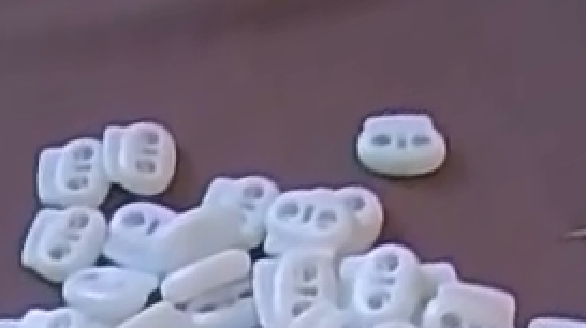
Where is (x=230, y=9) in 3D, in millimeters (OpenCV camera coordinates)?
(-18, -46, 403)

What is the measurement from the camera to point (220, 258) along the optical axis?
0.32 metres

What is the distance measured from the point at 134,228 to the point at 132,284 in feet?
0.07

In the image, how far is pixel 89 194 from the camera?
1.143 feet

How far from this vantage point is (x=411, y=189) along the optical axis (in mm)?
352

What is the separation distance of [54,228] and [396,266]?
8.6cm

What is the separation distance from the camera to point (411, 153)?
1.176 ft

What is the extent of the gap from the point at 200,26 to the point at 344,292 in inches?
4.75

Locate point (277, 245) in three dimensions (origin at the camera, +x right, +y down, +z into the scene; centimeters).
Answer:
(-0.4, 2.0, 33.1)

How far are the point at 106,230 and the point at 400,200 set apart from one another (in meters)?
0.07

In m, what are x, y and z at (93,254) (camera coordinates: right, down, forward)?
(-0.050, 0.023, 0.339)

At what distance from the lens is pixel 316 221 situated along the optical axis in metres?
0.33

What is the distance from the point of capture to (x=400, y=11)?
40.4 cm

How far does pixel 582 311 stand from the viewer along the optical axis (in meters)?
0.33

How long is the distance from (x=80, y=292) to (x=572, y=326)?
0.376 ft

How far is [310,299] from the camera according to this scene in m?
0.32

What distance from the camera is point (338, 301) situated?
31.9 centimetres

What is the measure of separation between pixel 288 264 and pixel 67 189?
0.217 feet
